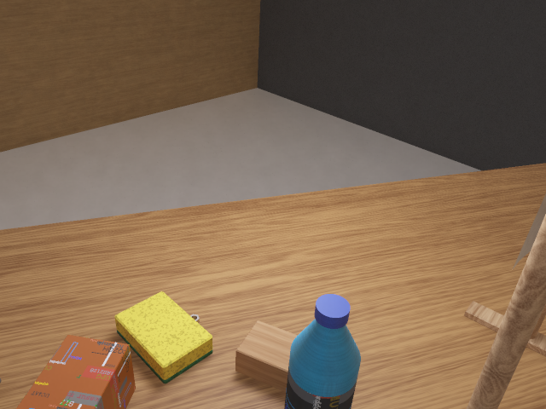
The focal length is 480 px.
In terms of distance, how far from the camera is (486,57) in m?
2.627

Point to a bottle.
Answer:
(323, 360)

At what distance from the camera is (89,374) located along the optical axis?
0.492 metres

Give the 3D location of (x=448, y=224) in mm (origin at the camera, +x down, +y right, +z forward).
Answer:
(38, 332, 914)

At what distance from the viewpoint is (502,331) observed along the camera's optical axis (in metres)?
0.395

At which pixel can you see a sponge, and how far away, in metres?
(164, 336), 0.598 metres

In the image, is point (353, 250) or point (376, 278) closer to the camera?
point (376, 278)

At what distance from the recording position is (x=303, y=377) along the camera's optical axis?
432 millimetres

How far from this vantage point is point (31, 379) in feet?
1.871

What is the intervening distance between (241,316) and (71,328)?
0.227 m

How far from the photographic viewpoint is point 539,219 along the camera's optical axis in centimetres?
39.8

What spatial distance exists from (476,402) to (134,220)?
631 millimetres

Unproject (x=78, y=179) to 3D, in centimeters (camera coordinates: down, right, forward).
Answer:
(-13.1, -101.5, 251.6)

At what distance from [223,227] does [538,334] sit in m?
0.515

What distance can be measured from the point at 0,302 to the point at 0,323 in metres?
0.043

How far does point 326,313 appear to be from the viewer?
411 millimetres

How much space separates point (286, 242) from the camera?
836 millimetres

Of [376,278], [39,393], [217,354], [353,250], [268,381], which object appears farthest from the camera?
[353,250]

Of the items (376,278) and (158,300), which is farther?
(376,278)
